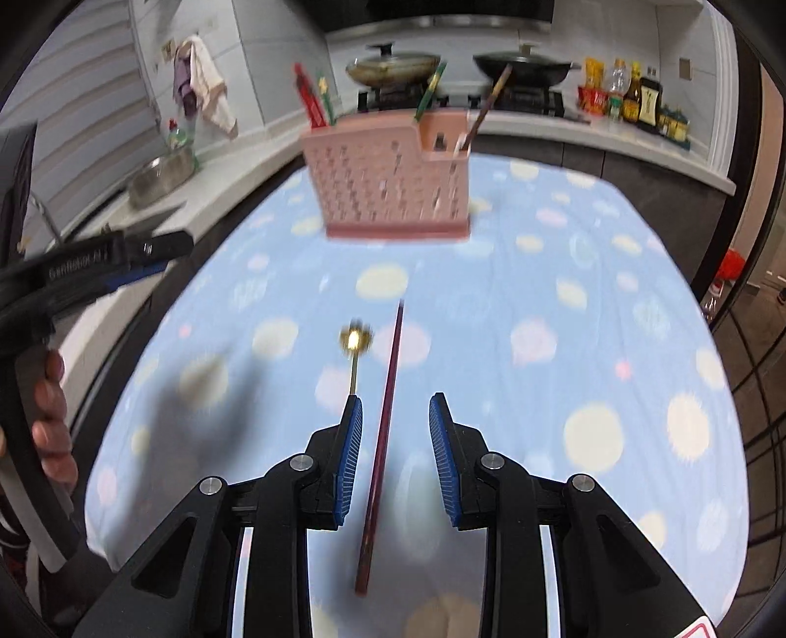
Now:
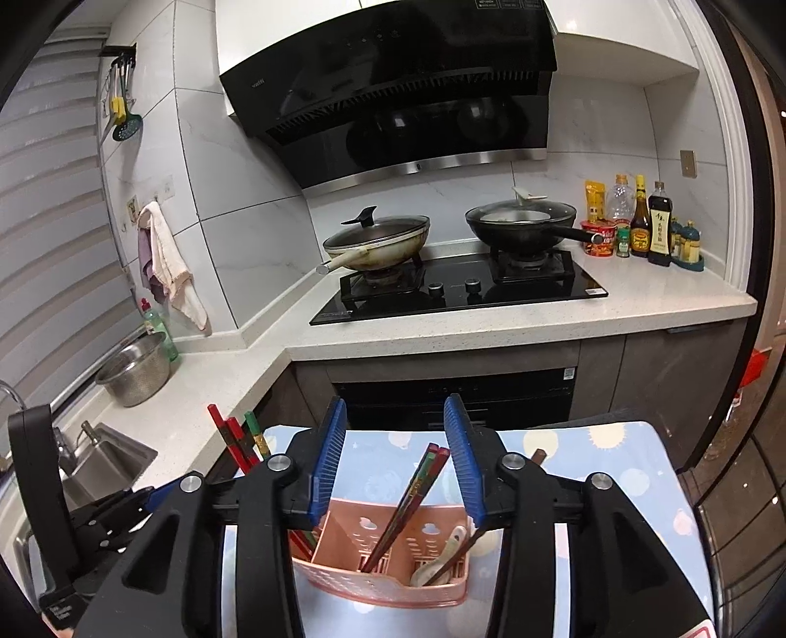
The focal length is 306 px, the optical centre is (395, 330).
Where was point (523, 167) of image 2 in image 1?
[529, 36]
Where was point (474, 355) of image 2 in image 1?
hidden
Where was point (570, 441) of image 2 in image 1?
[549, 175]
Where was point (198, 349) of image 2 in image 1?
[221, 154]
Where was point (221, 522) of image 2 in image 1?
on the gripper
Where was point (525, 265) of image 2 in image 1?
[521, 98]
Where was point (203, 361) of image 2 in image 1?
[226, 159]
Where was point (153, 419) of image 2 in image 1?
[178, 196]
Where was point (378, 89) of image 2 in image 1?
out of view
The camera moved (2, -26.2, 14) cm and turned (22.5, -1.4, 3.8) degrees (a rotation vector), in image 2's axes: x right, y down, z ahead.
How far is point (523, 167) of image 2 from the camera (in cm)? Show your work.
Same point in image 1: (529, 36)
Lens distortion: too large to triangulate
Depth ≈ 89.5 cm
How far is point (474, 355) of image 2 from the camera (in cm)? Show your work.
Same point in image 1: hidden, so can't triangulate
Depth ≈ 62.3 cm
